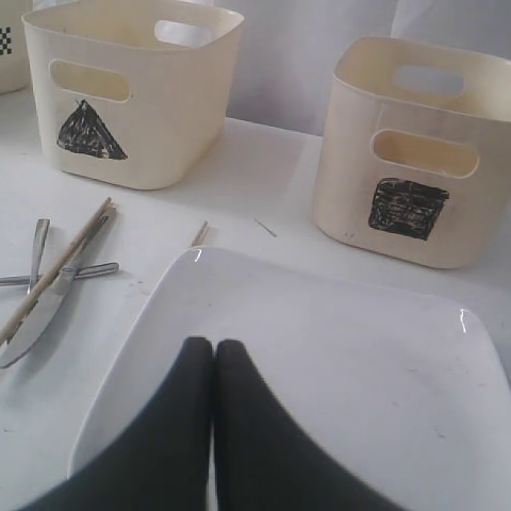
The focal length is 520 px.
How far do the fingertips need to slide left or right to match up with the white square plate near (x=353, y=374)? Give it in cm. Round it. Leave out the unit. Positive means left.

-10

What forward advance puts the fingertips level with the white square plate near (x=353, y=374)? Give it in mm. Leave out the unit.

196

